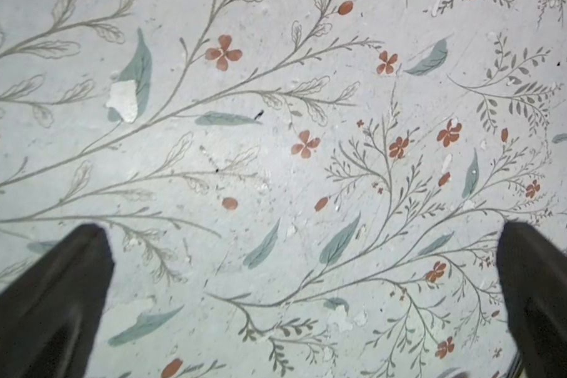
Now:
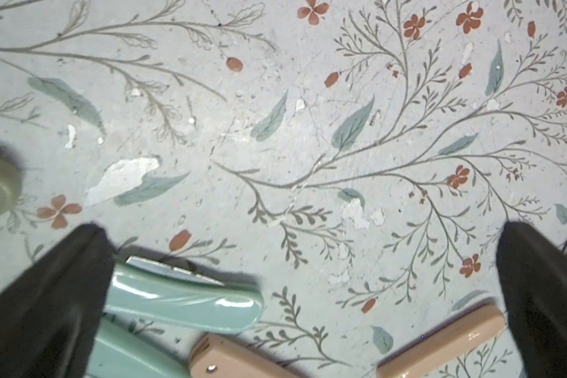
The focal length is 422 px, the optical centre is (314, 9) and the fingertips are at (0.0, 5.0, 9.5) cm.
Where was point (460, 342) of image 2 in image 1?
out of view
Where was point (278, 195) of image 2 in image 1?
[267, 314]
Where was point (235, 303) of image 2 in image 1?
out of view
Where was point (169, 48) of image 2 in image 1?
[168, 197]
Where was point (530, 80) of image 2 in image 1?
[502, 179]
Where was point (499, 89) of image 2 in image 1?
[475, 190]
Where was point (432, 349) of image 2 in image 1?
out of view
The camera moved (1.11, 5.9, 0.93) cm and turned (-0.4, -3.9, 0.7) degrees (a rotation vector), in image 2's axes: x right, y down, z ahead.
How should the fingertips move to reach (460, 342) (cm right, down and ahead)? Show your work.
Same point in image 1: out of view, so can't triangulate
Depth by eye ≈ 28.0 cm
Right of the camera ≈ 9.8 cm
Down from the camera ≈ 20.8 cm
From the fingertips = (right, down, depth) − fingertips = (9.8, 20.8, 28.0) − (0.0, 5.0, 9.5) = (9.8, 15.8, 18.5) cm
Between the fingers? no
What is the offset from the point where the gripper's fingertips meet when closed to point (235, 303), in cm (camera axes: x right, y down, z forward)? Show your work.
Same point in image 1: out of view, so can't triangulate
Depth by eye ≈ 21.0 cm
Right of the camera ≈ -3.9 cm
Down from the camera ≈ 13.8 cm
From the fingertips = (right, down, depth) − fingertips = (-3.9, 13.8, 21.0) − (0.0, 5.0, 9.5) = (-3.9, 8.8, 11.5) cm
Between the fingers? no
